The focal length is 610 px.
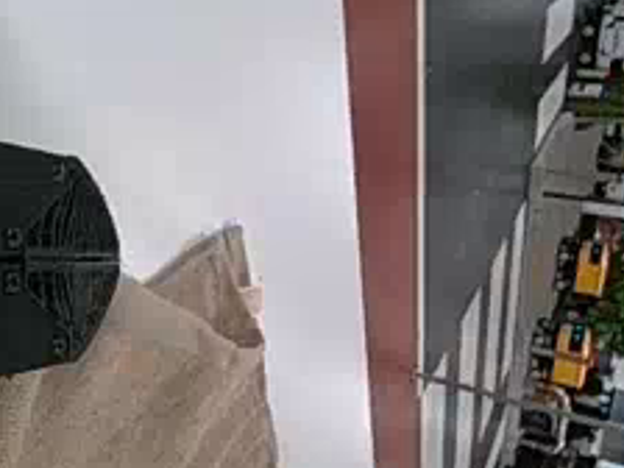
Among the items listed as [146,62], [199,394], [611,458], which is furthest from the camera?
[611,458]

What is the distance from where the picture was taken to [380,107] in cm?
273.4

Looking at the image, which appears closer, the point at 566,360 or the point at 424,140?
the point at 424,140

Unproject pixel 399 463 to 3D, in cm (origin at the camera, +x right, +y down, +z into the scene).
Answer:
(58.4, 152.6, 393.0)

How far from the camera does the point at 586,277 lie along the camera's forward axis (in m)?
9.249

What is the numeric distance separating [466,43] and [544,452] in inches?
245.33

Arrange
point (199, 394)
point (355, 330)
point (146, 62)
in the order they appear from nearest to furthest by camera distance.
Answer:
1. point (146, 62)
2. point (199, 394)
3. point (355, 330)

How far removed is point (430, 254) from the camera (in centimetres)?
377.6

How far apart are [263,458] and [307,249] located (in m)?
0.173

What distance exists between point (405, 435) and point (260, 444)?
369.7cm

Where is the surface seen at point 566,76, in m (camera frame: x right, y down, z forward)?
(3.413, -2.105, 8.081)

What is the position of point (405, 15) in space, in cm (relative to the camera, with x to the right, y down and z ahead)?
(43.0, -100.4, 280.4)

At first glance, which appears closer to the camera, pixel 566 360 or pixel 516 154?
pixel 516 154

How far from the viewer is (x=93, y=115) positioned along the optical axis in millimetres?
297

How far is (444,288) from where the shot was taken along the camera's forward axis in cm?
421.6

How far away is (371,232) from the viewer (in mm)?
2881

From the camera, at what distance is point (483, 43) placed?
405.2 centimetres

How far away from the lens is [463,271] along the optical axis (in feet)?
15.123

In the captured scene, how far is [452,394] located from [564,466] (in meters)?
4.560

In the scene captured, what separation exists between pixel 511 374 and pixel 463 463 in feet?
6.313

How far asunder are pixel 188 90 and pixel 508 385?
24.617 ft

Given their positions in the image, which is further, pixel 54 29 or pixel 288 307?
pixel 288 307

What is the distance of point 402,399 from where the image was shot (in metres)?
3.755
